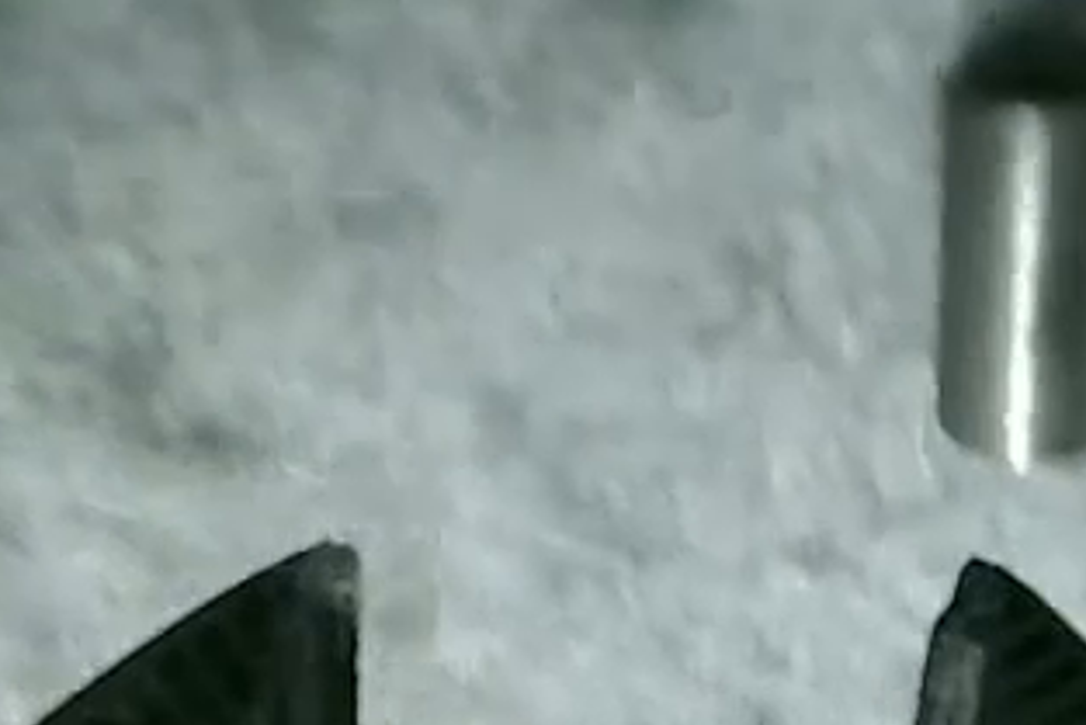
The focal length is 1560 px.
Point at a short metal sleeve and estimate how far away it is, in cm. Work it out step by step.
Location: (1046, 251)
Edge pixels: (1051, 32), (1051, 459)
Apparent size = 459 - 32 = 427 px
True size: about 3.8 cm
Distance from the camera = focal length * true size / apparent size = 1560 * 3.8 / 427 = 13.9 cm
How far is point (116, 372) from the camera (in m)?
0.167
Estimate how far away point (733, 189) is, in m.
0.149
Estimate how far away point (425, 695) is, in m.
0.183
